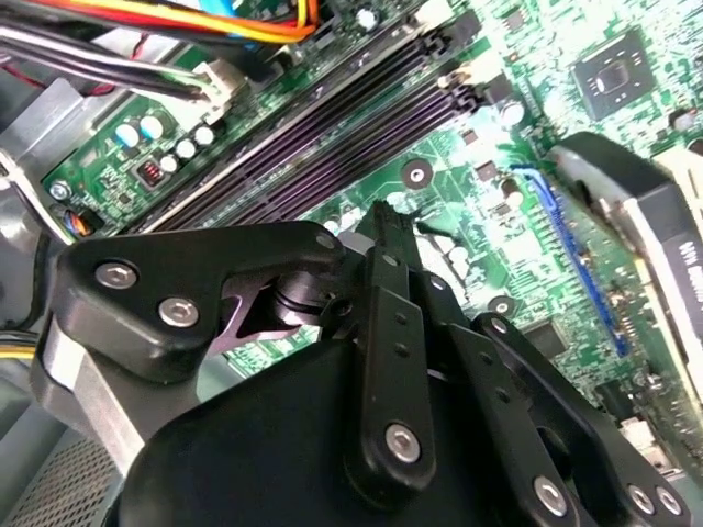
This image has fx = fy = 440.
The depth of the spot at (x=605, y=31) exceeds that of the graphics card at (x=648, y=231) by 3.9 centimeters.
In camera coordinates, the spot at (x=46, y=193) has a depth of 17.0 centimeters.
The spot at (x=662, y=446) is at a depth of 19.7 centimeters.
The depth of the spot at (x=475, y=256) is 18.2 centimeters.
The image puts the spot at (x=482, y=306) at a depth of 19.5 centimeters.
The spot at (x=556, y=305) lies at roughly 19.4 centimeters from the camera.
